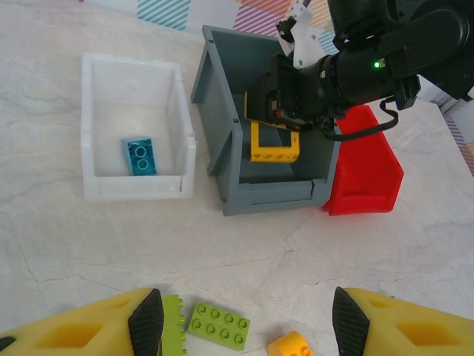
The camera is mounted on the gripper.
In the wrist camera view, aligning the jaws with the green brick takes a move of one inch left and eight inches down.
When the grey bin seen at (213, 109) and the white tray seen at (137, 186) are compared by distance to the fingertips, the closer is the white tray.
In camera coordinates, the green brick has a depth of thirteen inches.
